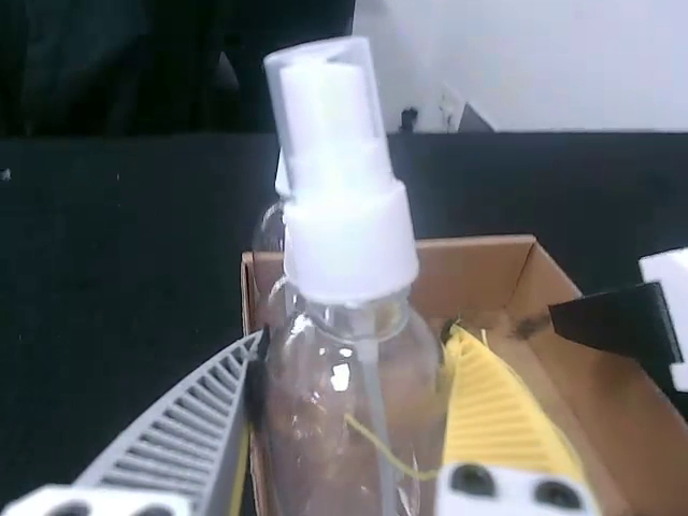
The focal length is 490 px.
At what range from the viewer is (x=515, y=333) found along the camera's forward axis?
27.5cm

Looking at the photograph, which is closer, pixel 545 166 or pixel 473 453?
pixel 473 453

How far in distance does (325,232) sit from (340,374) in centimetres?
3.1

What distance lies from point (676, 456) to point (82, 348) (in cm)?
26.7

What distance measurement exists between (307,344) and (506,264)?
18.8cm

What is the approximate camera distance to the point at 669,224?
1.242ft

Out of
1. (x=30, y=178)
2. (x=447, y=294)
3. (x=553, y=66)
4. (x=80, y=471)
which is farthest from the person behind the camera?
(x=553, y=66)

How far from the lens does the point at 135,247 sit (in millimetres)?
312

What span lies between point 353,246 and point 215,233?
248 millimetres

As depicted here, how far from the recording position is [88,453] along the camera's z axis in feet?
0.689

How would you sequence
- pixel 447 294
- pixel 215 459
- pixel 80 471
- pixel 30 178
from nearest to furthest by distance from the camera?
1. pixel 215 459
2. pixel 80 471
3. pixel 447 294
4. pixel 30 178

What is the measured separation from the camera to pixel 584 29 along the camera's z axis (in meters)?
0.924

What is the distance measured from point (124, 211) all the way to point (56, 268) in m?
0.064

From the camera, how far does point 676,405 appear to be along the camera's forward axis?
25.1 centimetres

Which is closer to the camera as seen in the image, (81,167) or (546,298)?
(546,298)

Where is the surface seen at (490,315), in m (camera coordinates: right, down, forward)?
(0.092, 0.037, 0.285)

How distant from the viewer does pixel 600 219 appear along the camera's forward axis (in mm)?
375

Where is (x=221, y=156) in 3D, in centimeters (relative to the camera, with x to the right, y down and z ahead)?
(-9.2, -8.0, 40.6)

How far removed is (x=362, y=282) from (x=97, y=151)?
14.76 inches

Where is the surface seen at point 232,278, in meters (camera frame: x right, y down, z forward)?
(-0.061, 0.016, 0.296)

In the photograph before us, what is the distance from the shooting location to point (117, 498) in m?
0.070

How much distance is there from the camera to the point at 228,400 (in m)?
0.102

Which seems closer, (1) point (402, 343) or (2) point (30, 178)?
(1) point (402, 343)
